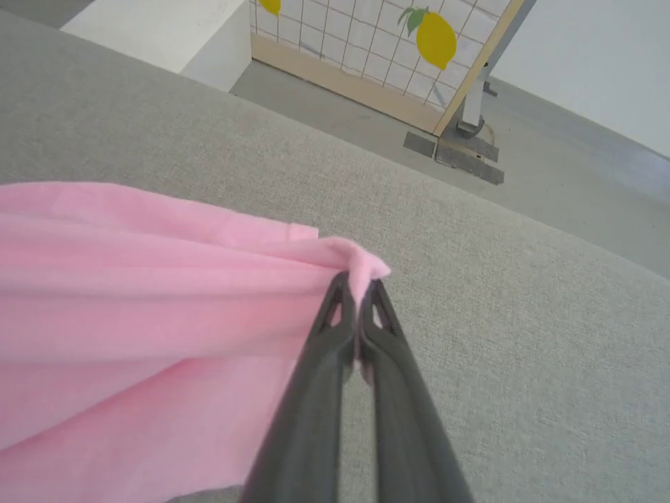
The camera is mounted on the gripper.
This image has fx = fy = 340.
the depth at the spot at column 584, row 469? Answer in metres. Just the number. 0.208
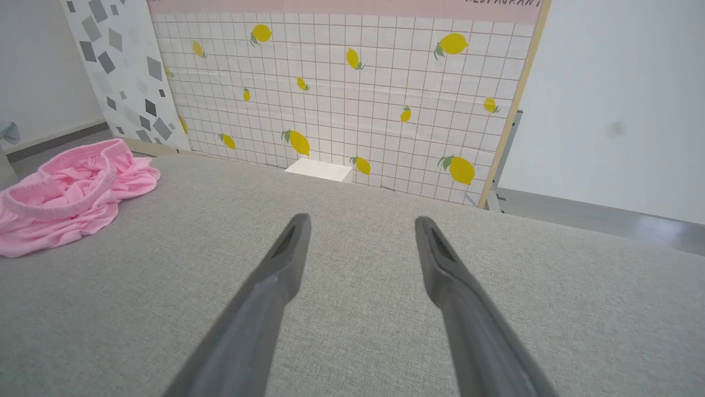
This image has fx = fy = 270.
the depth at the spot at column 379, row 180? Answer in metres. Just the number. 0.999
